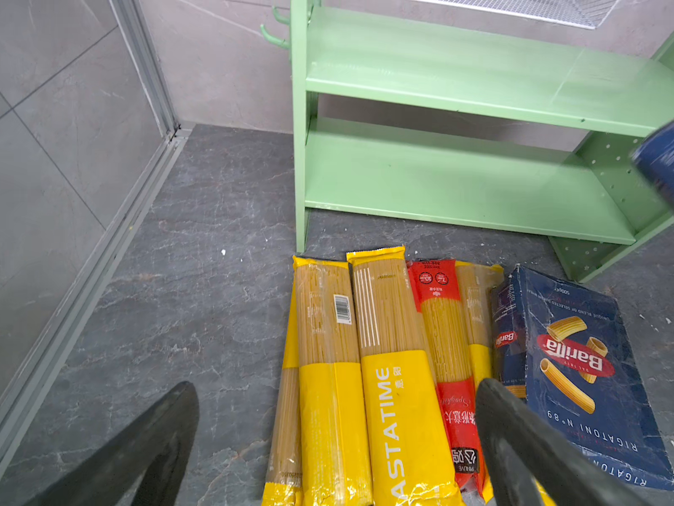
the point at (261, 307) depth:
42 centimeters
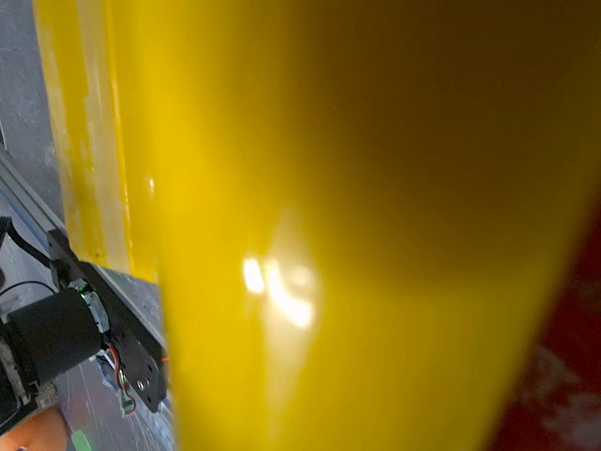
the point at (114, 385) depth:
32 centimeters
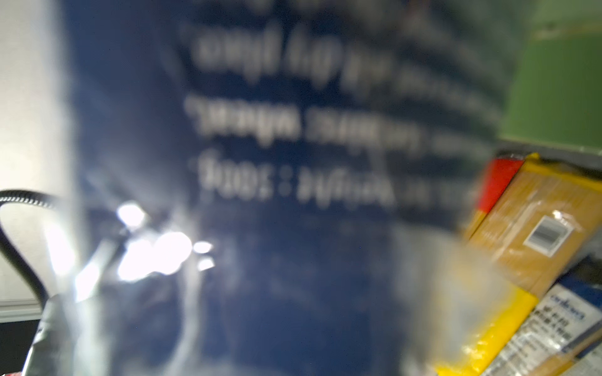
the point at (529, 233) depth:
26 centimeters
